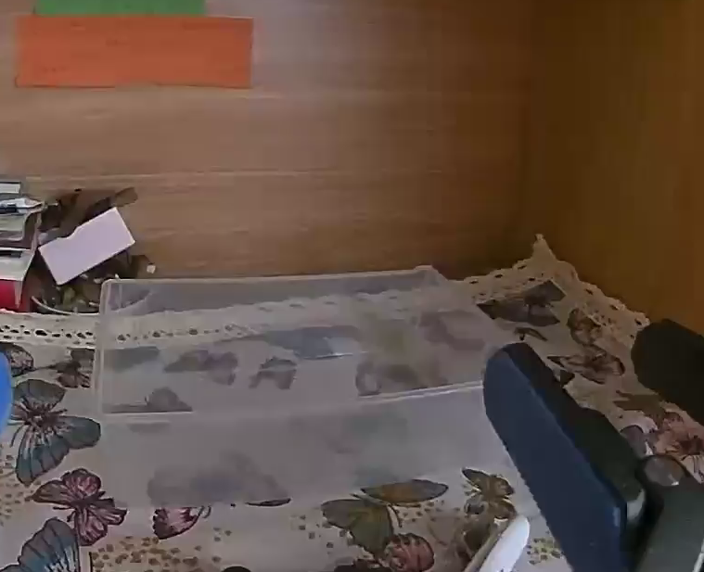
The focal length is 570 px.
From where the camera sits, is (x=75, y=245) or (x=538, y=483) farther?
(x=75, y=245)

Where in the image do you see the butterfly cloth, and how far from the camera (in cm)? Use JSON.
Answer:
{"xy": [64, 525], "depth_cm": 25.8}

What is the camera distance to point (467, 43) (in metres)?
0.549

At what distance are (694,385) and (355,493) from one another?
0.239 m

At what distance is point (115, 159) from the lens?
17.73 inches

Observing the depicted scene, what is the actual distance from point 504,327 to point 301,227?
219 mm

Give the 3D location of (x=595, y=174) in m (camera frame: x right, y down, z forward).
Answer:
(0.244, -0.099, 0.523)

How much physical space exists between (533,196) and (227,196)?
13.12 inches

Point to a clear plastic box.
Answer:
(287, 367)

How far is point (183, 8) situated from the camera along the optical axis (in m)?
0.419

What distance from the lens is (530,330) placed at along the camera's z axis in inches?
20.76

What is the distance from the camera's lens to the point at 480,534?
0.987 ft

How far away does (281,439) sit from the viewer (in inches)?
14.10

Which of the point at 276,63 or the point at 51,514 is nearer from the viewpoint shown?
the point at 51,514

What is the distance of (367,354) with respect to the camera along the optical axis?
468mm

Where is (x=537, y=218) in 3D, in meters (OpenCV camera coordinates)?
(0.207, -0.068, 0.608)

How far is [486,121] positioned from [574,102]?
0.347 ft

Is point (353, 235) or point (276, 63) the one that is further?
point (353, 235)

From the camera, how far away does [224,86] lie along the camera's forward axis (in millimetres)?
465
